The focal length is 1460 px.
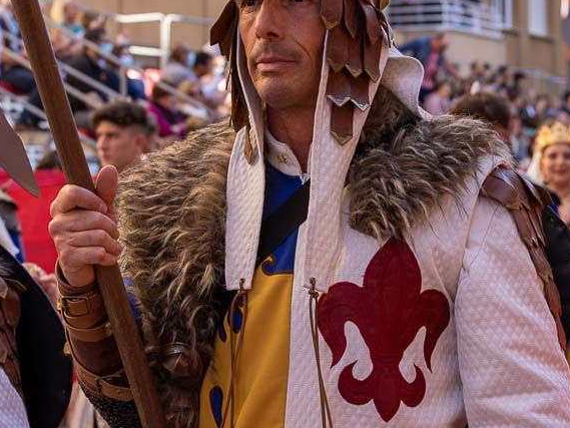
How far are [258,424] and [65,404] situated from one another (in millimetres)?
1053

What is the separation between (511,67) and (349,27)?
103 feet

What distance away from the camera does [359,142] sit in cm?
306

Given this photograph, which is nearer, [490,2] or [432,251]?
[432,251]

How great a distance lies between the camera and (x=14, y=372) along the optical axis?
3707mm

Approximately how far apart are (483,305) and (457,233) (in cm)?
16

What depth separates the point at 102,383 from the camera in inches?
123

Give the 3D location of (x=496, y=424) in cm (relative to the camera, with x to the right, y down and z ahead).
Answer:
(40, 40, 280)

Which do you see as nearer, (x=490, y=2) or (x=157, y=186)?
(x=157, y=186)

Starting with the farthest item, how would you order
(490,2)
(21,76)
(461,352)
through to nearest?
(490,2)
(21,76)
(461,352)

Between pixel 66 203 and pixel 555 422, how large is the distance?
1.04m

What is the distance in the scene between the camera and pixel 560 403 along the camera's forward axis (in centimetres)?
281

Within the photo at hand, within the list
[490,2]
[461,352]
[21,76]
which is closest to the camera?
[461,352]

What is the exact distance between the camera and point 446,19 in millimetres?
29316

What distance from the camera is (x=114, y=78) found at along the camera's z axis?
15391mm

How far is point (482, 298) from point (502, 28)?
3108cm

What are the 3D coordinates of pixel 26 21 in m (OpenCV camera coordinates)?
(-0.49, -0.36, 2.76)

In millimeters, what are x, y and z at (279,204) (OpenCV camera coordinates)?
(-10, -19, 3055)

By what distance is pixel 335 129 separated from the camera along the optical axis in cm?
296

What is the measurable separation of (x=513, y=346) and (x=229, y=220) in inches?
26.2

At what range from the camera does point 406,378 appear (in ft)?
9.42

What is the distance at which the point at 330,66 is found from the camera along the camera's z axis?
297 cm

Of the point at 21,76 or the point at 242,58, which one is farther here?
the point at 21,76
